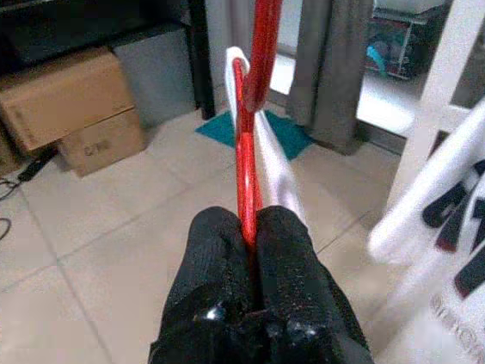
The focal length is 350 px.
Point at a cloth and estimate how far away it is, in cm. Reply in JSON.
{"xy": [331, 52], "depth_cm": 110.8}
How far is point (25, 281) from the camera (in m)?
1.060
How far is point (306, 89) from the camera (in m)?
1.231
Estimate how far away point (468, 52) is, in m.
0.679
